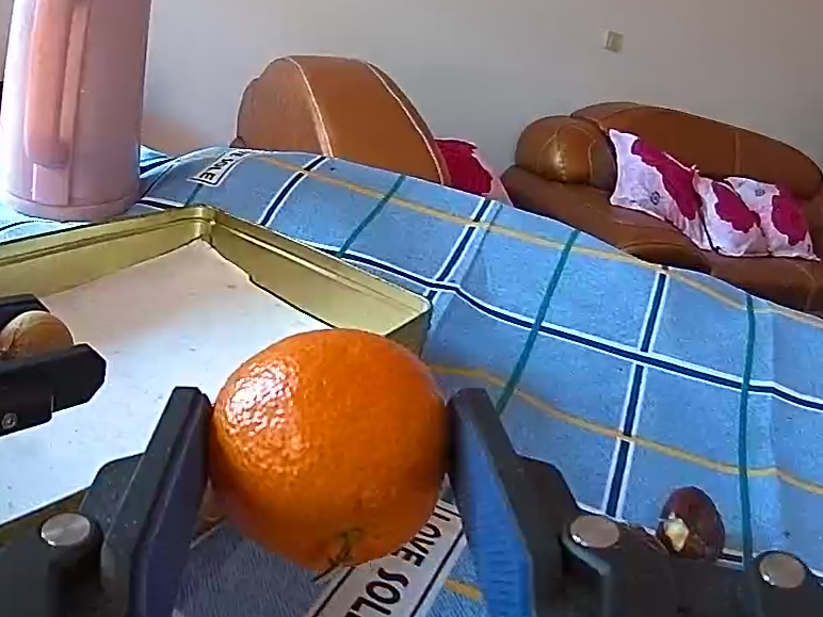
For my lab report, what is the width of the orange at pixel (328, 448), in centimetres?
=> about 3.9 centimetres
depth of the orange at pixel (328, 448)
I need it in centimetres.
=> about 9.8 centimetres
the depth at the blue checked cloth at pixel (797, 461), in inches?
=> about 12.2 inches
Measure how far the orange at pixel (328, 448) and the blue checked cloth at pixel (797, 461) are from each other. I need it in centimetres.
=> about 37.6 centimetres
